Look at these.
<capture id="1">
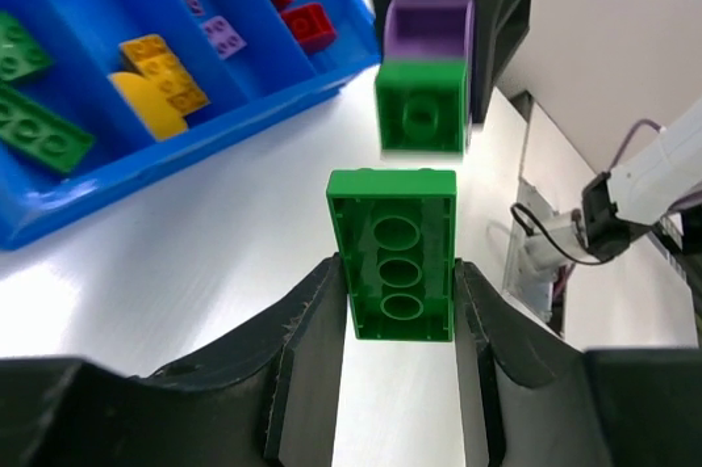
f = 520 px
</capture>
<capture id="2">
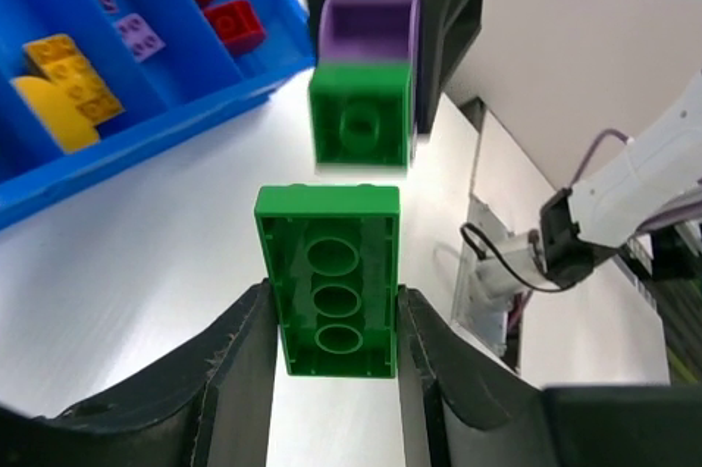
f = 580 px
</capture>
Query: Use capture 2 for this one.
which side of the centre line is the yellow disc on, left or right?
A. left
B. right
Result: A.
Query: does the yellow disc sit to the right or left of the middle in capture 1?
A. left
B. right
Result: A.
